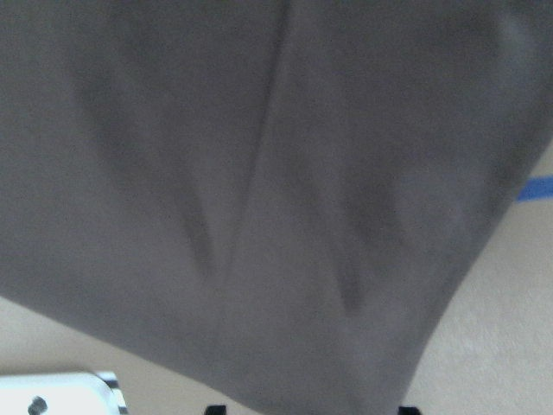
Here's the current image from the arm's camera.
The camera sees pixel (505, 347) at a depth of 214 millimetres.
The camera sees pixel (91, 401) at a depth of 271 millimetres.
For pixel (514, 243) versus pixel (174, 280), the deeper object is pixel (174, 280).
